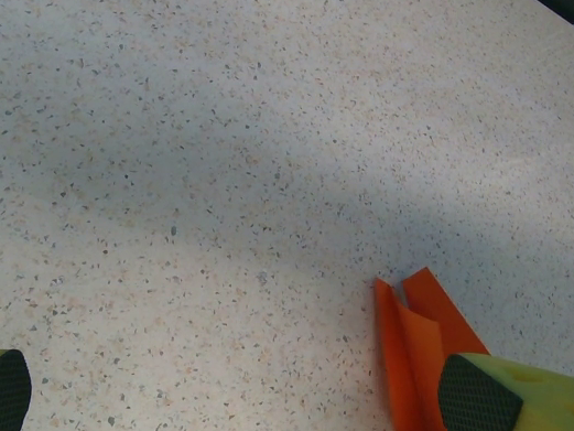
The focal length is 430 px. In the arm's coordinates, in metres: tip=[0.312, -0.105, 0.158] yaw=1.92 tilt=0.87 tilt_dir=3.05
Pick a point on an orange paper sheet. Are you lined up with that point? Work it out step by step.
Orange paper sheet: pixel (421, 333)
Going straight down, the gripper lands at: (104, 355)
Offset right in the image ≈ 0.205 m
Offset up in the image ≈ 0.014 m
Image right, in the arm's axes = (cos(yaw), sin(yaw)) = (cos(1.92), sin(1.92)) = (-0.342, 0.940)
Image up, in the arm's axes = (-sin(yaw), cos(yaw)) = (-0.940, -0.342)
Move = offset right × image right + offset up × image up = 0.205 × (-0.342, 0.940) + 0.014 × (-0.940, -0.342) = (-0.083, 0.188) m
New position = tip + move = (0.312, -0.105) + (-0.083, 0.188) = (0.229, 0.083) m
Length of the move = √((-0.083)² + 0.188²) = 0.206 m
Lined up (within 0.02 m)? 0.206 ≥ 0.02, so no
